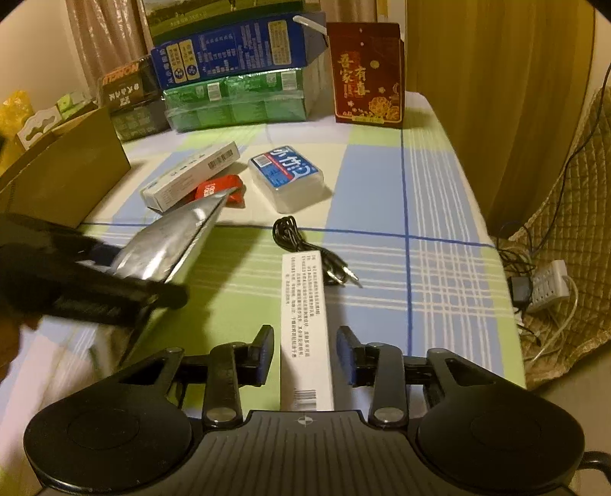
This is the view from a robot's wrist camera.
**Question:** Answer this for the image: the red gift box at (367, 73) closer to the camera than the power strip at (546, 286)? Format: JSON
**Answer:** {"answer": true}

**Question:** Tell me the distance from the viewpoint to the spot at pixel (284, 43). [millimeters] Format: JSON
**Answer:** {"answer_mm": 330}

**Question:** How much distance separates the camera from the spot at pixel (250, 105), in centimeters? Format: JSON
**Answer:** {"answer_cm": 41.6}

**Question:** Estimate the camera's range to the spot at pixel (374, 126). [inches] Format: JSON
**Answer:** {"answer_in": 15.7}

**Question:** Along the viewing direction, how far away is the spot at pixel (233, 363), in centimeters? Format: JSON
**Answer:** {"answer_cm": 8.3}

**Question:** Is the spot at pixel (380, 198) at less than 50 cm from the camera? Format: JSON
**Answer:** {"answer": true}

